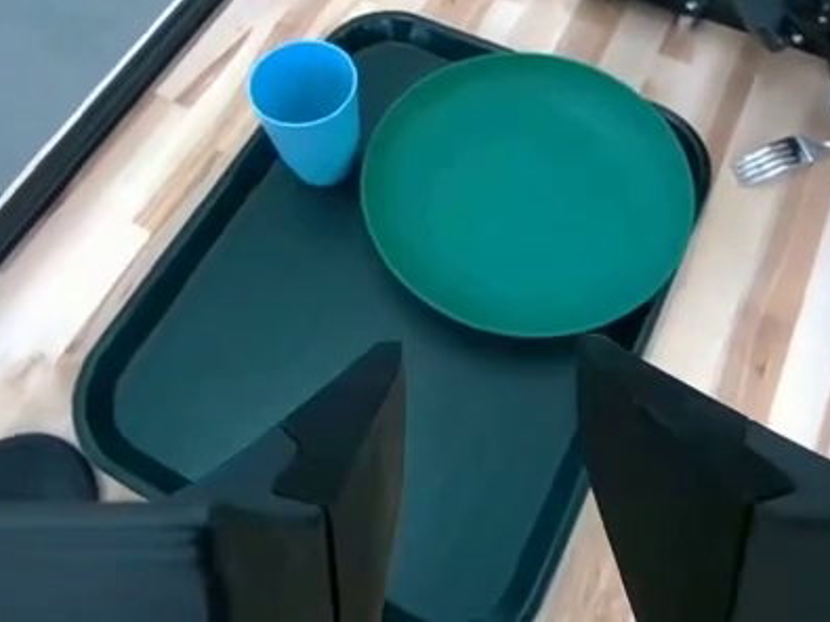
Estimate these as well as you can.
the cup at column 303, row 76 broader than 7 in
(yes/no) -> No.
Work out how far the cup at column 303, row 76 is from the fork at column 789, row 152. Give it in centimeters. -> 40
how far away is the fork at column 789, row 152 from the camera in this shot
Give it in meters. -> 0.56
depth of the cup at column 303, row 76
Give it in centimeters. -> 52
